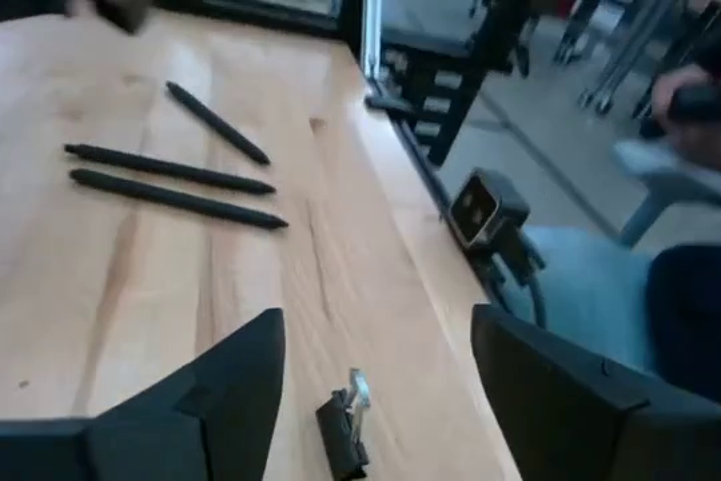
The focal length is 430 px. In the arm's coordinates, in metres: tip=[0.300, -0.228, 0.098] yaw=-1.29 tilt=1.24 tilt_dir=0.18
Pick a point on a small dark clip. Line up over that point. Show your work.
Small dark clip: pixel (342, 426)
Where the gripper would land: (289, 479)
Offset right in the image ~ 0.017 m
Offset up in the image ~ 0.017 m
Image right, in the arm's axes = (cos(yaw), sin(yaw)) = (cos(-1.29), sin(-1.29)) = (0.277, -0.961)
Image up, in the arm's axes = (-sin(yaw), cos(yaw)) = (0.961, 0.277)
Move = offset right * image right + offset up * image up = 0.017 * (0.277, -0.961) + 0.017 * (0.961, 0.277) = (0.021, -0.012) m
Goal = tip + move = (0.300, -0.228) + (0.021, -0.012) = (0.321, -0.240) m
Length of the move = sqrt(0.021**2 + (-0.012)**2) = 0.024 m
Lined up to begin with (within 0.02 m)? 0.024 >= 0.02, so no
